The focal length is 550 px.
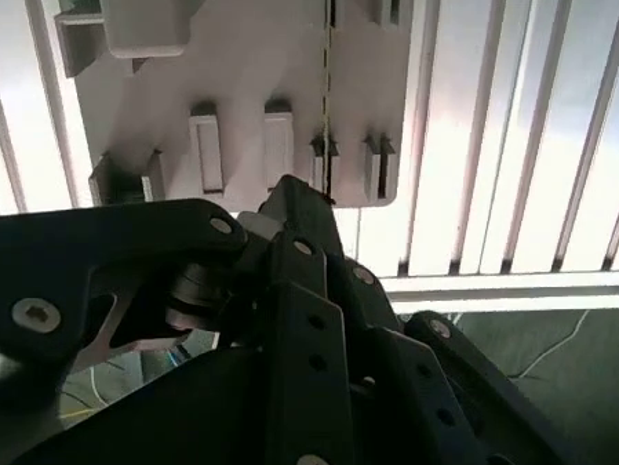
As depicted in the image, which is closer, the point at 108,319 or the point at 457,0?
the point at 108,319

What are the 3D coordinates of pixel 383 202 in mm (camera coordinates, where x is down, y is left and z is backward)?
(-20, -50, -375)

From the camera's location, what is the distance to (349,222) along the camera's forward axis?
1.336ft

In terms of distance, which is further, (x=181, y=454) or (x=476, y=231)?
(x=476, y=231)

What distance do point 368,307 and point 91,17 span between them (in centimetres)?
23.8

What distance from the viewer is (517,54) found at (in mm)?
356

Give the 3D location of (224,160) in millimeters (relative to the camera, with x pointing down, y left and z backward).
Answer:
(-48, 57, -362)

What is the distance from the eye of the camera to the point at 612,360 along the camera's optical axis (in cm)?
162.1

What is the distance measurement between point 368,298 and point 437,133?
272 millimetres

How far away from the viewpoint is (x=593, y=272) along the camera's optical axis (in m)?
0.44

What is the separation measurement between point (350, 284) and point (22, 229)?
72 millimetres

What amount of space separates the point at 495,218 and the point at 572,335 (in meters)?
1.32

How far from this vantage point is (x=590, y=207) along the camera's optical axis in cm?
41.6

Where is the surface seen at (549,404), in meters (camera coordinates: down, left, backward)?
(0.519, -0.718, -1.692)

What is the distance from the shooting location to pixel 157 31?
192 millimetres

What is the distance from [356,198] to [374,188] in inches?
1.07

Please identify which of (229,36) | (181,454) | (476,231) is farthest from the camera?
(476,231)

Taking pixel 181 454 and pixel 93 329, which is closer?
pixel 181 454

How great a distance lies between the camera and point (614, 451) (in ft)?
5.99

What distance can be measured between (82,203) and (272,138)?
0.15 m

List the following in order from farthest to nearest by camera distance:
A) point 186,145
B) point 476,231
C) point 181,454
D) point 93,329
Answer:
point 476,231 → point 186,145 → point 93,329 → point 181,454

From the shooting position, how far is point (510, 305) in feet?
1.48

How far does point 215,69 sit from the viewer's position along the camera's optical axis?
333mm
